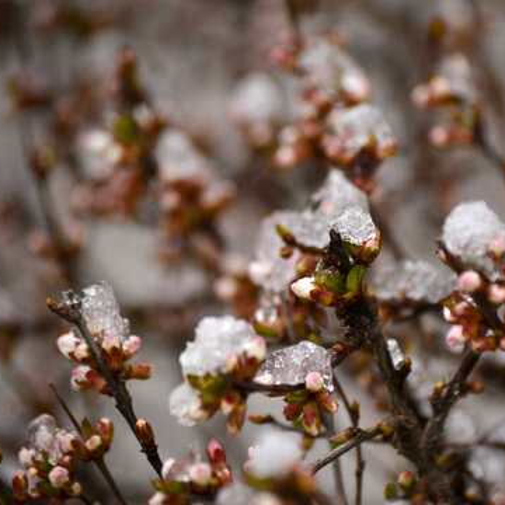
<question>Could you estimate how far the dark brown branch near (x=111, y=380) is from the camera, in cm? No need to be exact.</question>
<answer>20cm</answer>
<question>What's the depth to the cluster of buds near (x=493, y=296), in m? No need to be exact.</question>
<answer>0.18m</answer>
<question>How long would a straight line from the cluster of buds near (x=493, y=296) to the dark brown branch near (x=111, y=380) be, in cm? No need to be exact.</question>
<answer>8cm</answer>
